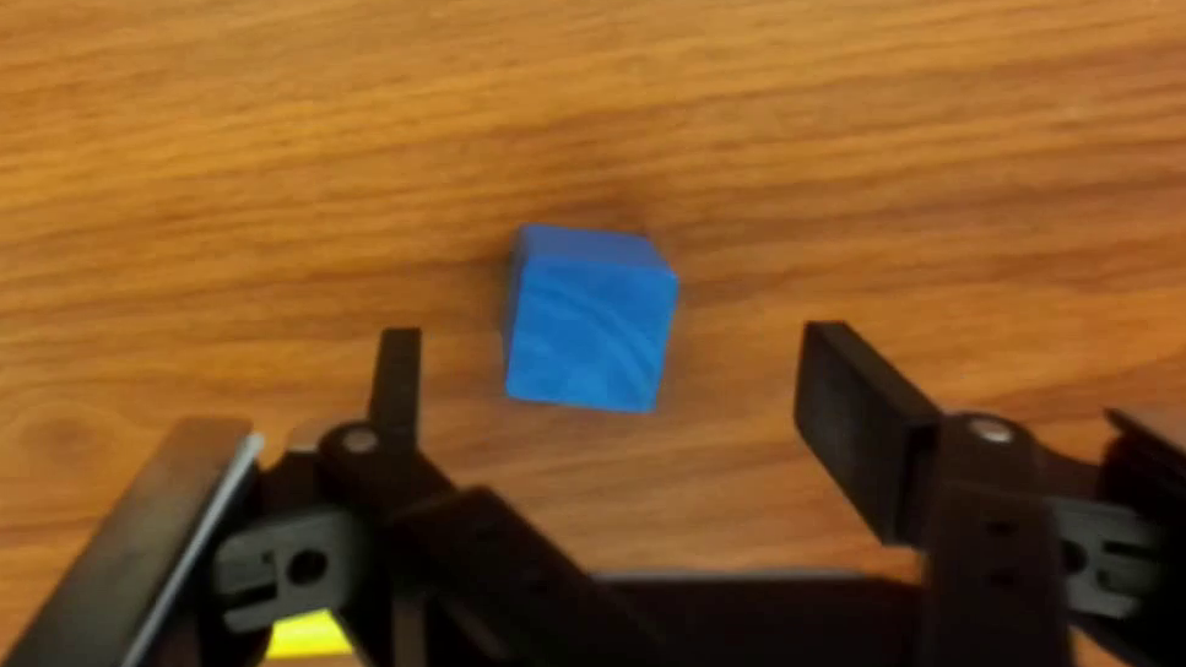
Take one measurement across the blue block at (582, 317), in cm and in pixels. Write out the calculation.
Actual size ~ 3.3 cm
Edges: (508, 308), (669, 328)
Size in pixels = sqrt((669 - 508)**2 + (328 - 308)**2) = 162 px
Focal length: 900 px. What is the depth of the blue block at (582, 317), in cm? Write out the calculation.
Distance from the camera = focal length * actual size / size in pixels = 900 * 3.3 / 162 = 18.3 cm
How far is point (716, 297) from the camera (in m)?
0.218
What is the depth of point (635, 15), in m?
0.201
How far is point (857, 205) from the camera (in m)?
0.210
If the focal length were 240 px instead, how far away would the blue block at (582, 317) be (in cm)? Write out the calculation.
Distance from the camera = focal length * actual size / size in pixels = 240 * 3.3 / 162 = 4.9 cm
